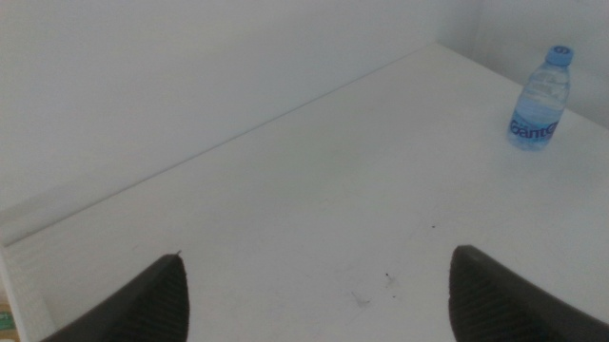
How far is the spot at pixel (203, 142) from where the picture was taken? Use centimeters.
Approximately 71.9 cm
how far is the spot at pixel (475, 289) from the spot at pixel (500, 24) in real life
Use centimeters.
Approximately 98.2 cm
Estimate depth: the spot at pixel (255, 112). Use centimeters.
Approximately 75.0 cm
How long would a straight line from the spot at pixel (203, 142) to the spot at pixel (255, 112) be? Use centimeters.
Approximately 10.4 cm
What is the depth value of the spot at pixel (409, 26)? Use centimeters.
Approximately 85.3 cm
